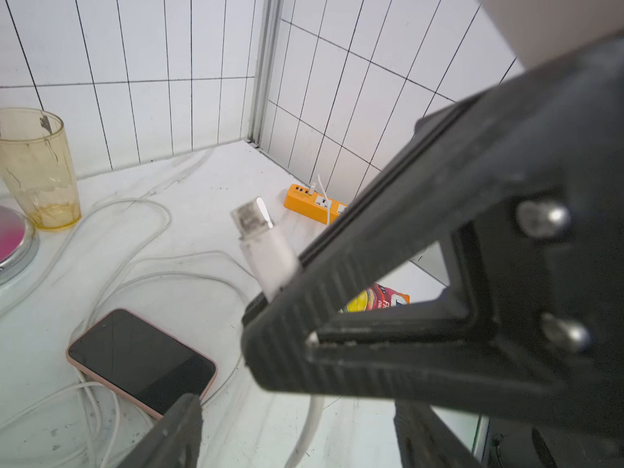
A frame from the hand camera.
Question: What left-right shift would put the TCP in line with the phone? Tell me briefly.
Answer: My estimate is 17.0 cm to the left.

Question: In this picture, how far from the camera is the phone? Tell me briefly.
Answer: It's 29.3 cm away.

